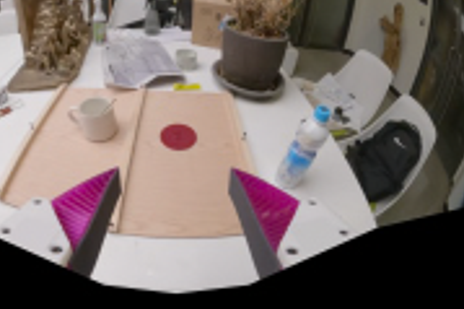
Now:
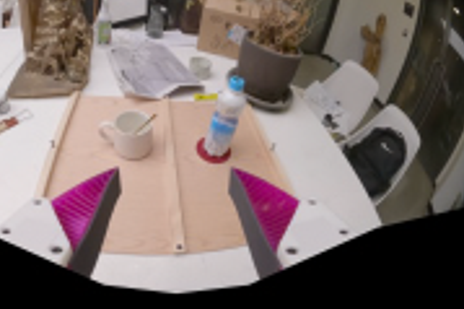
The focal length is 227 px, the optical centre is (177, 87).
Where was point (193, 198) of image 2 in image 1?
[142, 181]
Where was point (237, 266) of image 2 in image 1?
[171, 258]
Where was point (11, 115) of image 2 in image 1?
[7, 105]
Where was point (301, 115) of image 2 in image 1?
[291, 104]
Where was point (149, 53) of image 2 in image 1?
[140, 48]
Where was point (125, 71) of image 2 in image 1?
[112, 65]
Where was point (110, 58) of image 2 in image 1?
[103, 54]
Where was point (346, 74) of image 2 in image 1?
[358, 64]
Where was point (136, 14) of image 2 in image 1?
[145, 15]
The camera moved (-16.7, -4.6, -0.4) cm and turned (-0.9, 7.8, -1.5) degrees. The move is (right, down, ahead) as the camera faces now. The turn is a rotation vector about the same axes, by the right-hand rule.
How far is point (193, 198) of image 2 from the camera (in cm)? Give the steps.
In image 1: (142, 181)
Lens distortion: too large to triangulate
Depth ≈ 42.9 cm
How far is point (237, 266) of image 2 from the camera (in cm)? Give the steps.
In image 1: (171, 258)
Lens distortion: too large to triangulate
Depth ≈ 30.4 cm
